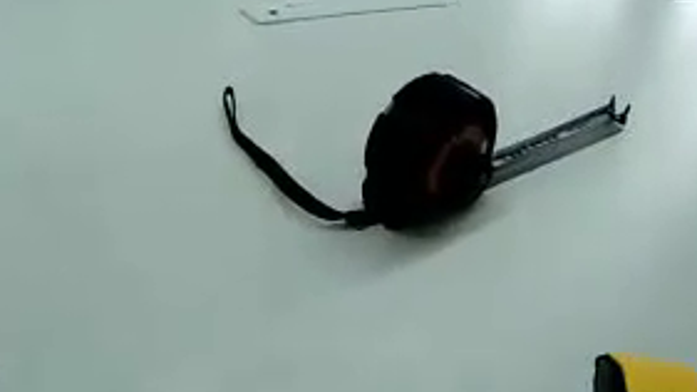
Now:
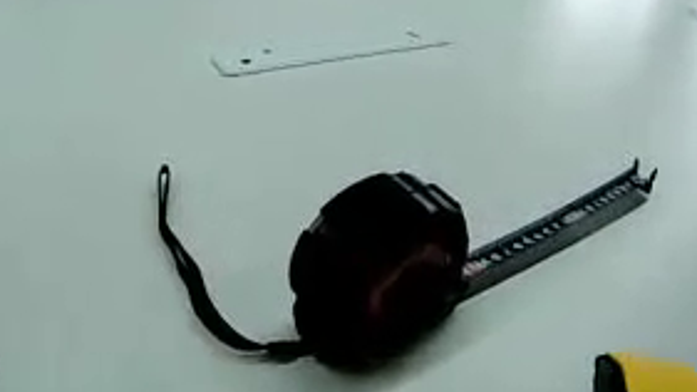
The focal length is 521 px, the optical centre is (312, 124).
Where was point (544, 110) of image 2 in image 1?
[532, 61]
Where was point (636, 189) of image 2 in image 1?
[613, 120]
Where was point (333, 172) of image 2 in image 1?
[367, 97]
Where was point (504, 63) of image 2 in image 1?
[494, 23]
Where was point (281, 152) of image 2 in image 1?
[321, 82]
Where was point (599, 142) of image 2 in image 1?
[581, 86]
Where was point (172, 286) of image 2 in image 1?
[253, 178]
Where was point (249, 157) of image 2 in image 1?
[294, 85]
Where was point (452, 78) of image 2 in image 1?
[452, 32]
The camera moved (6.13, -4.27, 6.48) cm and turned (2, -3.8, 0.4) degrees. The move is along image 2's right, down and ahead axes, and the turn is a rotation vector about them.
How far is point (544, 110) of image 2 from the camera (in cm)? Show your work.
Same point in image 1: (532, 61)
Lens distortion: too large to triangulate
Depth ≈ 49.6 cm
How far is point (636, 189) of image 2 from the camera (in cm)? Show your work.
Same point in image 1: (613, 120)
Lens distortion: too large to triangulate
Depth ≈ 35.8 cm
